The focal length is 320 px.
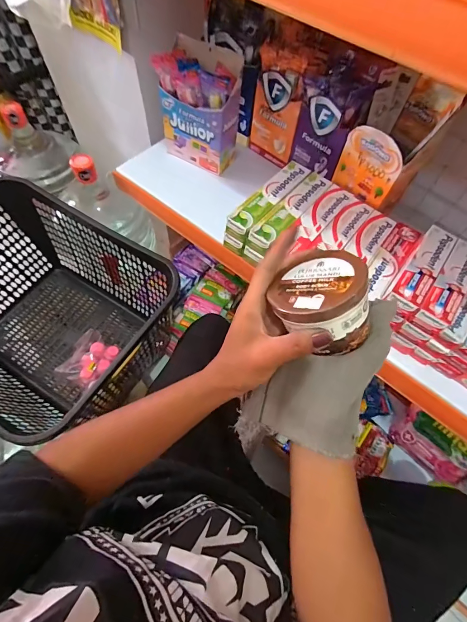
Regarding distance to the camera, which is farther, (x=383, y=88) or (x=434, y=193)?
(x=434, y=193)

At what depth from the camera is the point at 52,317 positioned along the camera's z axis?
932mm

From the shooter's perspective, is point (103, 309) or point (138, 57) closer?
point (138, 57)

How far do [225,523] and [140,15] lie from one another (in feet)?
2.72

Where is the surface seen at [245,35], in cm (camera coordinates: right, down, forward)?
(2.2, -49.8, 58.2)

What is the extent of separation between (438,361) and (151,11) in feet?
2.59

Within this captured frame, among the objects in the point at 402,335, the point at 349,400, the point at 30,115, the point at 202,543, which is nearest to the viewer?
the point at 349,400

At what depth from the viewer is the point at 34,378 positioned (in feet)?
2.80

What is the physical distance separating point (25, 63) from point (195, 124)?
83.1 cm

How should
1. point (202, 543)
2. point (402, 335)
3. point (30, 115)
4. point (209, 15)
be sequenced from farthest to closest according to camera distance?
point (30, 115) → point (209, 15) → point (402, 335) → point (202, 543)

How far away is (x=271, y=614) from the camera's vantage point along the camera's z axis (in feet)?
0.95

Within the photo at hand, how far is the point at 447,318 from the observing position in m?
0.44

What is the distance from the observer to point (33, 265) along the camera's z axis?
3.103 ft

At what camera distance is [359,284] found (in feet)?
0.79

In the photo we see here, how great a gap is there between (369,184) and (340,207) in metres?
0.08

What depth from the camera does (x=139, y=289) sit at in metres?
0.86

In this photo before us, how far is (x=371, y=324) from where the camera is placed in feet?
0.92

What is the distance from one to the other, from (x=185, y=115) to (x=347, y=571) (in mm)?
714

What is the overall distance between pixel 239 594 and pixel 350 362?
22.8cm

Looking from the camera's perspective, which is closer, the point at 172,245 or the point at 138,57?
the point at 138,57

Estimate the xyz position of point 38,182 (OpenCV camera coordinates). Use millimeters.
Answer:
(-618, -408, 1022)

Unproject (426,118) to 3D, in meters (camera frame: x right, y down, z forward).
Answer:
(0.319, -0.319, 0.535)

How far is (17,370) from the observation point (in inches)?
33.81
